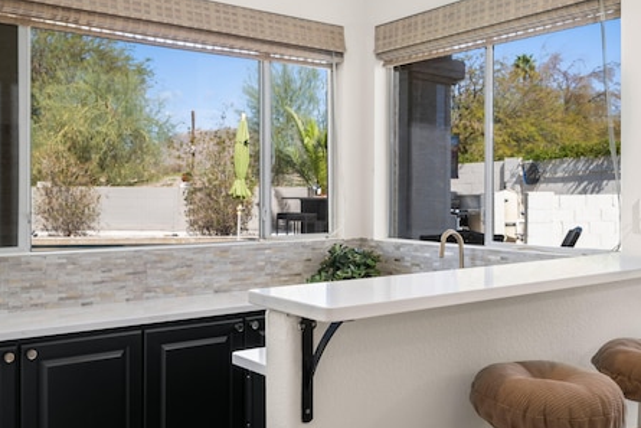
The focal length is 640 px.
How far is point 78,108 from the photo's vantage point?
309 cm

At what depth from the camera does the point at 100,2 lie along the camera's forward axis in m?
3.01

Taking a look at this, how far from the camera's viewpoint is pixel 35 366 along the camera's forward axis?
2407 millimetres

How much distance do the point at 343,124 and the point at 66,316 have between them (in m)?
1.97

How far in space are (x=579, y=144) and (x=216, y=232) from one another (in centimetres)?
193

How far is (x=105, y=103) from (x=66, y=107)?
184mm

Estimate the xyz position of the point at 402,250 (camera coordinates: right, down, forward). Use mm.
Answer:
(490, 213, 3777)

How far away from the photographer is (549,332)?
2.11m

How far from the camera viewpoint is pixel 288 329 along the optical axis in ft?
5.01

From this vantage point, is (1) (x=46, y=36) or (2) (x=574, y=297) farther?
(1) (x=46, y=36)

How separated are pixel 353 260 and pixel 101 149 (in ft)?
4.94

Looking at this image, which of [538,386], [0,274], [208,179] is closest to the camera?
[538,386]

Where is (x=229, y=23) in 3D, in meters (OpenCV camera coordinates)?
(-0.48, -1.02, 3.41)

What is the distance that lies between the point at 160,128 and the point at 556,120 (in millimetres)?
1994

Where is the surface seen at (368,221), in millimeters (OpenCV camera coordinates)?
(300, 44, 3985)

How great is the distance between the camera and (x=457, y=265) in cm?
345

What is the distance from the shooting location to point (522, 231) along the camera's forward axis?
3.21 m

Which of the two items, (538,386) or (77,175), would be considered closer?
(538,386)

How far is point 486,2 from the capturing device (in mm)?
3190

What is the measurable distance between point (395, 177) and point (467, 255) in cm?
83

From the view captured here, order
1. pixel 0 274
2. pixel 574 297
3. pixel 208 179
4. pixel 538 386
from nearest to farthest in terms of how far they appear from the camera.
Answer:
1. pixel 538 386
2. pixel 574 297
3. pixel 0 274
4. pixel 208 179

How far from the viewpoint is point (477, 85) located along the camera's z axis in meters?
3.44

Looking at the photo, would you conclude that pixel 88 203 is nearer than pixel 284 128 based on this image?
Yes
